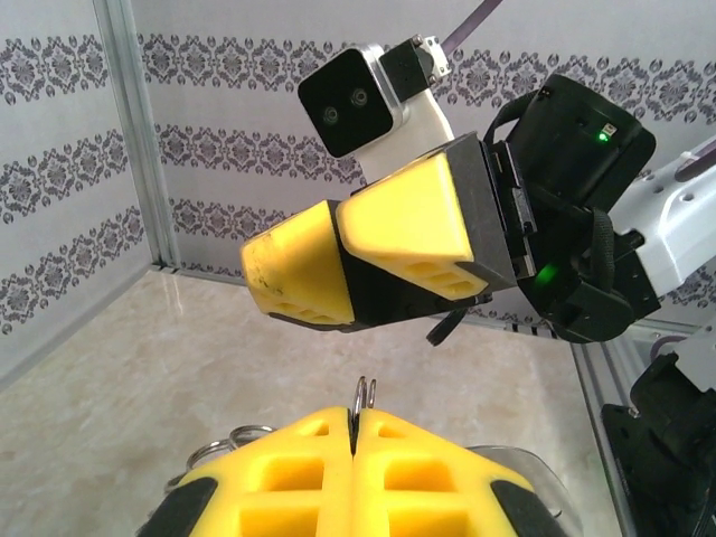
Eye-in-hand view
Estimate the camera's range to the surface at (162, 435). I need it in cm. Estimated at 48.9 cm.
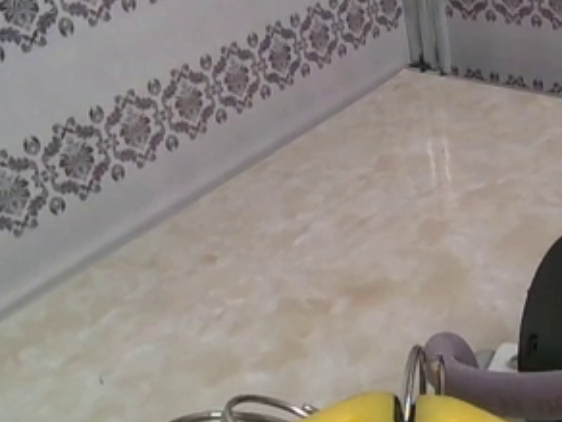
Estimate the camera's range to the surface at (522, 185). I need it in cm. Estimated at 61.0 cm.
